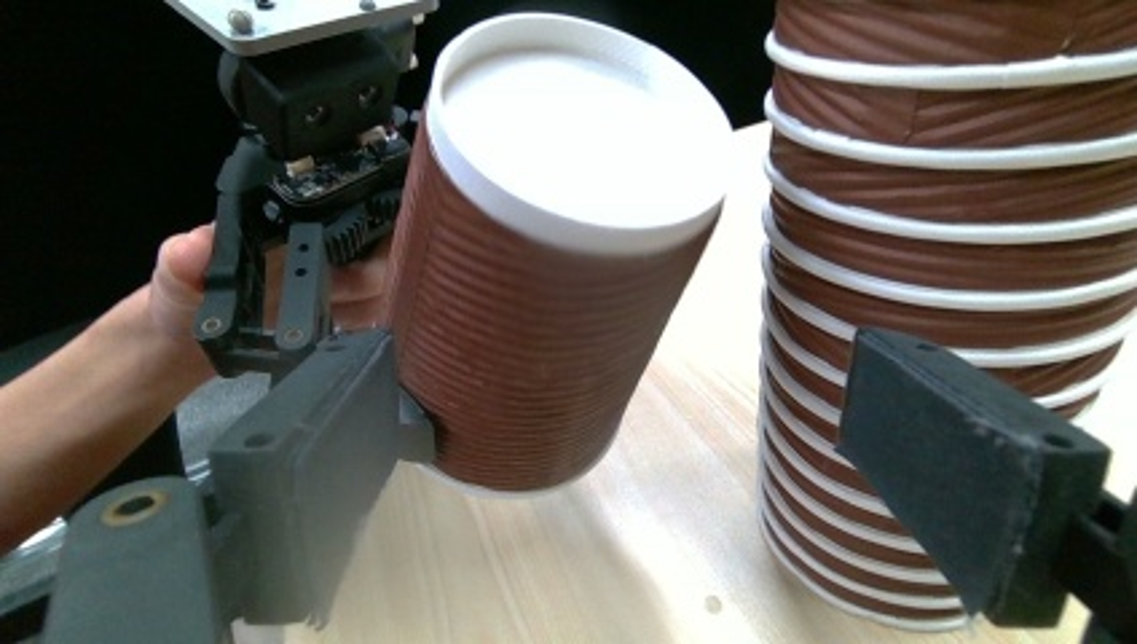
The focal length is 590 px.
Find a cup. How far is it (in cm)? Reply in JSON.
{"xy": [569, 173], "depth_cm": 10.9}
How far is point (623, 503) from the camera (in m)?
0.248
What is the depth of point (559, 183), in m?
0.106
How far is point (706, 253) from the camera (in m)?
0.407
